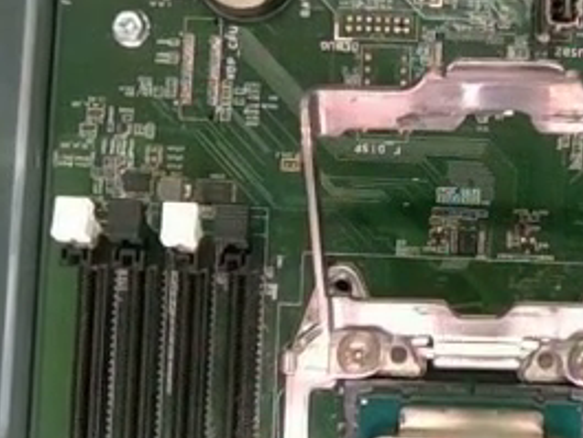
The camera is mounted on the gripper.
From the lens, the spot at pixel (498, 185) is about 17.9 cm away.
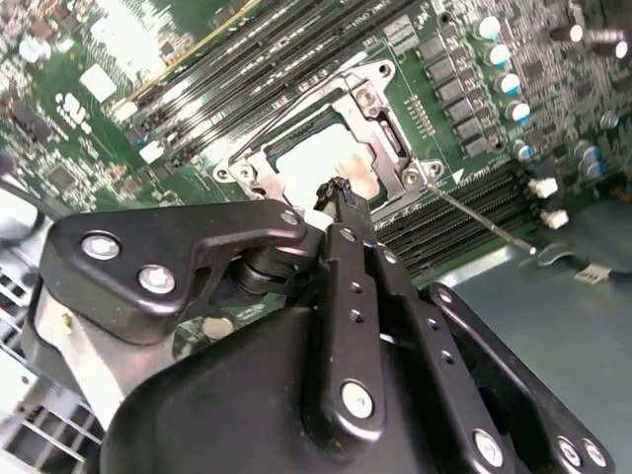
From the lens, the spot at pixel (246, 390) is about 6.5 cm away.
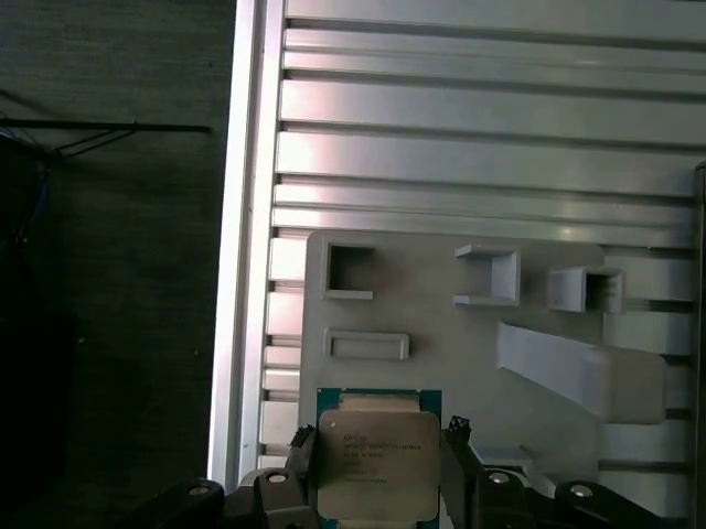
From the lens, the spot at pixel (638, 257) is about 32.3 cm away.
